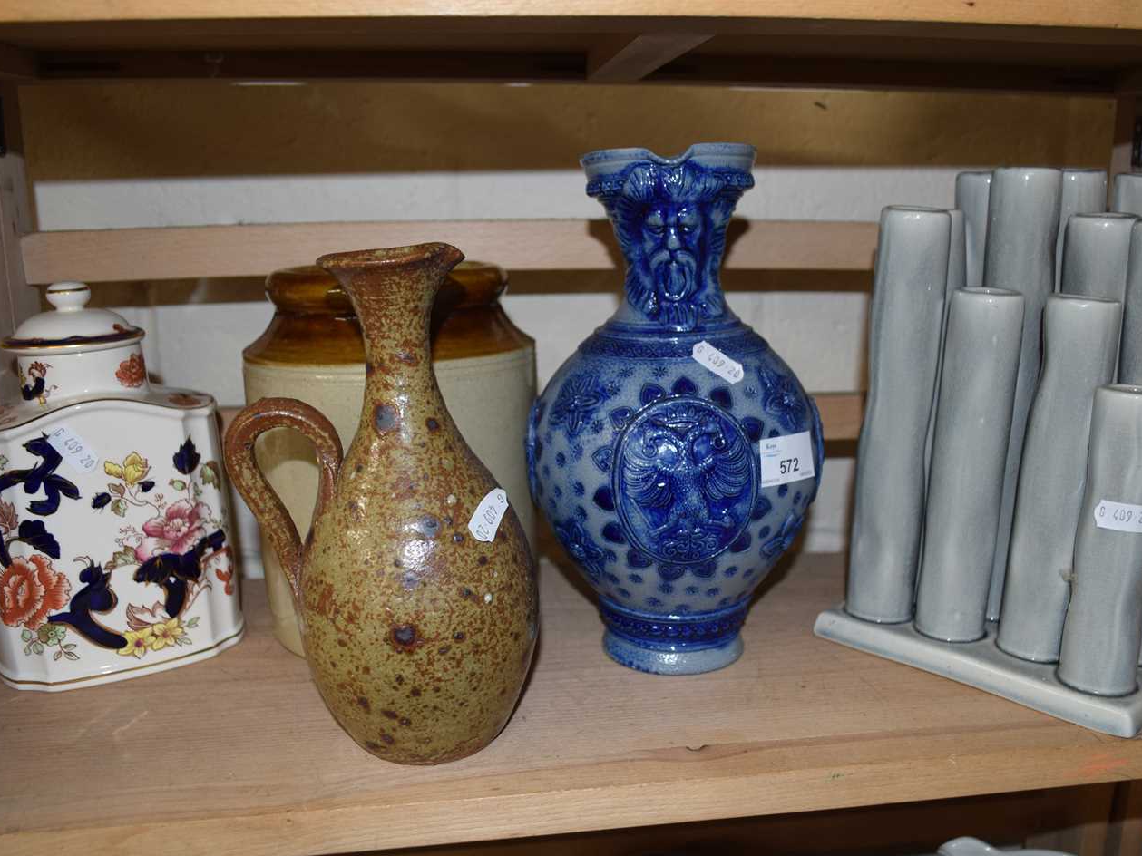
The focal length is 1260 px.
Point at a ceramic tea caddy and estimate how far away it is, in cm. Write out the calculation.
Position in the image: (97, 507)
Edges: (64, 283), (122, 678)
Apparent size = √((122 − 64)² + (678 − 283)²) = 399 px
True size ≈ 23.1 cm
Depth = focal length × true size ÷ apparent size = 1260 × 23.1 ÷ 399 = 72.9 cm
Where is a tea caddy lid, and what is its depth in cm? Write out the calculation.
Position in the image: (71, 325)
Edges: (3, 340), (141, 329)
Apparent size = √((141 − 3)² + (340 − 329)²) = 138 px
True size ≈ 8.0 cm
Depth = focal length × true size ÷ apparent size = 1260 × 8.0 ÷ 138 = 73.0 cm
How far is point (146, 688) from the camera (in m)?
0.75
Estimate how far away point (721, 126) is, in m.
0.95
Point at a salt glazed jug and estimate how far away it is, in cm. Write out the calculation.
Position in the image: (674, 424)
Edges: (669, 160), (678, 673)
Apparent size = √((678 − 669)² + (673 − 160)²) = 513 px
True size ≈ 28.8 cm
Depth = focal length × true size ÷ apparent size = 1260 × 28.8 ÷ 513 = 70.7 cm
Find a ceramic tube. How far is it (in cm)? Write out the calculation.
Position in the image: (1034, 282)
Edges: (998, 616), (1030, 168)
Apparent size = √((1030 − 998)² + (616 − 168)²) = 449 px
True size ≈ 26.6 cm
Depth = focal length × true size ÷ apparent size = 1260 × 26.6 ÷ 449 = 74.6 cm
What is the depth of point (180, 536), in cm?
75.4
